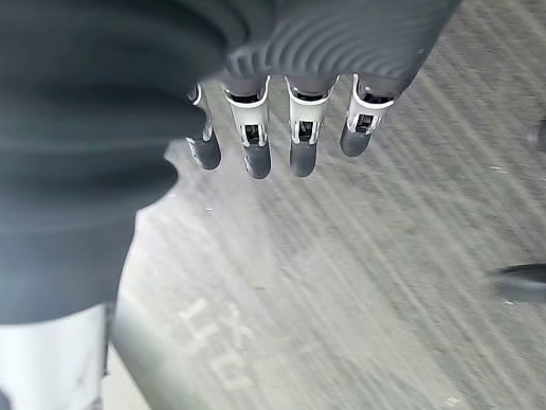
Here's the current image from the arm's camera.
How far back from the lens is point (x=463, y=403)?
753 millimetres from the camera.
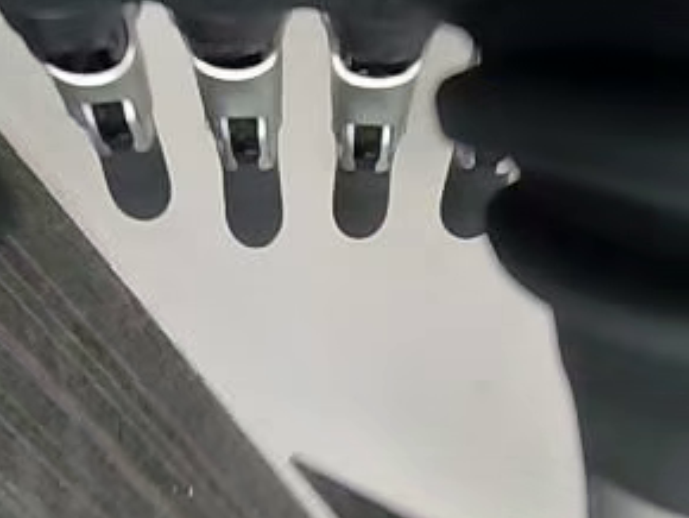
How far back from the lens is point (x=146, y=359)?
626 millimetres from the camera.
